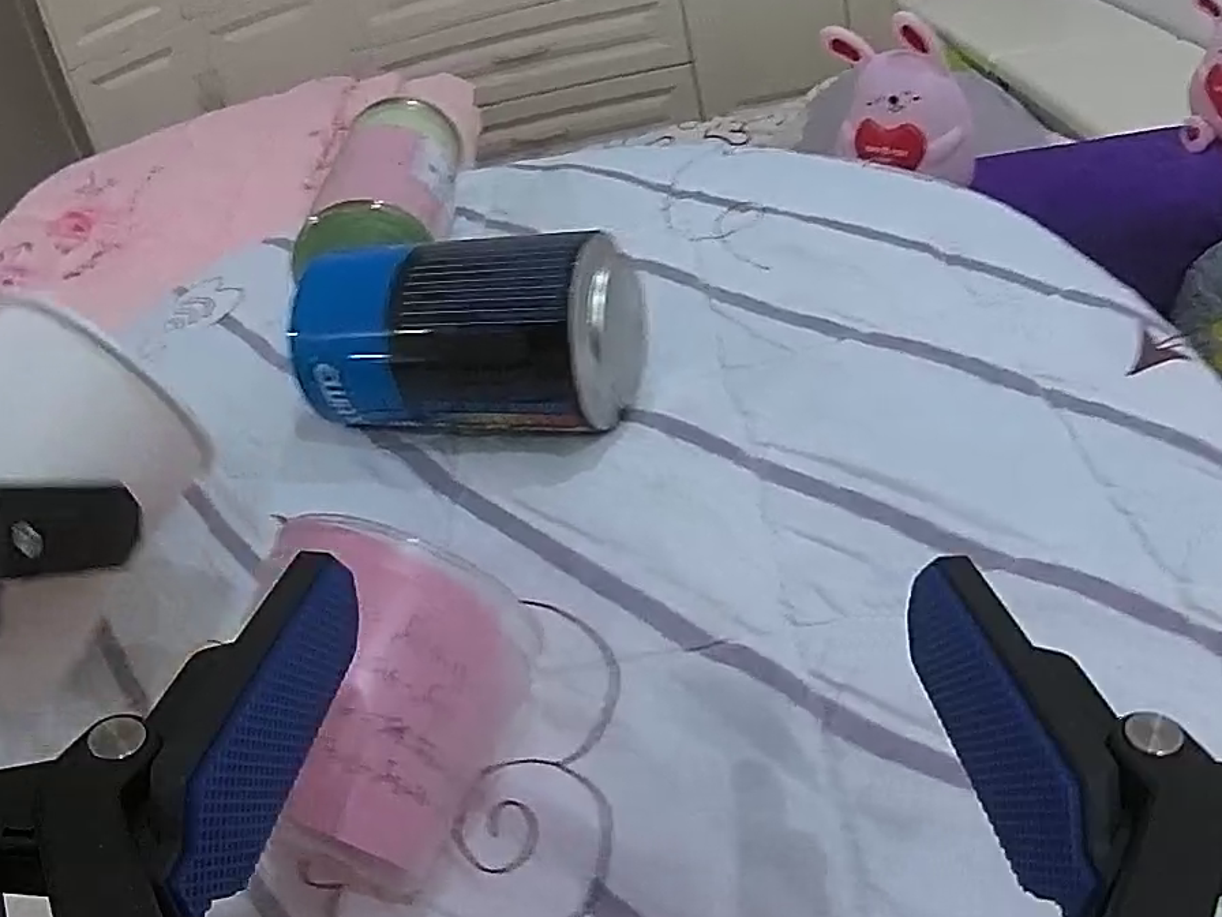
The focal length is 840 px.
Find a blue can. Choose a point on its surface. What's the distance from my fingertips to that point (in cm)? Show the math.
Where the fingertips would meet: pixel (634, 579), depth ~ 12.9 cm
Blue can: pixel (473, 332), depth ~ 25.0 cm
Ahead = object depth - fingertip depth = 25.0 - 12.9 = 12.1 cm
Right of the fingertips ~ -4.7 cm
Down from the fingertips ~ -4.1 cm
Straight-line distance = sqrt(ahead**2 + right**2 + down**2) = sqrt(12.1**2 + (-4.7)**2 + (-4.1)**2) = 13.6 cm
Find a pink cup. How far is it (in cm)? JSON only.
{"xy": [435, 684], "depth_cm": 15.6}
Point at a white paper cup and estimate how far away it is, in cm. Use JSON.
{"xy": [48, 400], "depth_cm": 14.3}
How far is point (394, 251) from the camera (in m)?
0.276
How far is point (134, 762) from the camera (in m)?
0.065
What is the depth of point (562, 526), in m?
0.242
